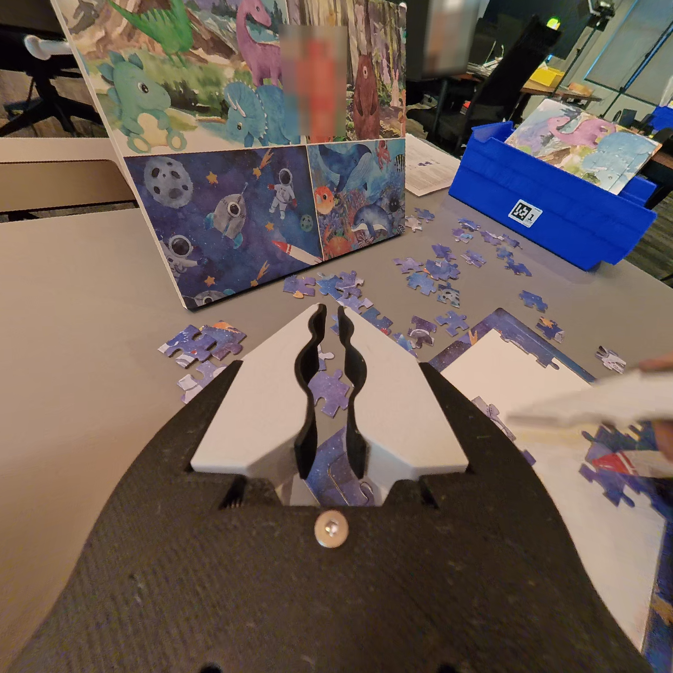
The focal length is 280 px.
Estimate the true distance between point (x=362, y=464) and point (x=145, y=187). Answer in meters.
About 0.227 m
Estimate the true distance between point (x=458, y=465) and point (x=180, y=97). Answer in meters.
About 0.267 m
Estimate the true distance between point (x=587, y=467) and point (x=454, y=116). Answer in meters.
About 2.573 m
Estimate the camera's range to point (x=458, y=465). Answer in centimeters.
About 6.5 cm
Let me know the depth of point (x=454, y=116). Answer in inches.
About 80.6 in
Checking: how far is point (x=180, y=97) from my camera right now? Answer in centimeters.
About 19.2 cm
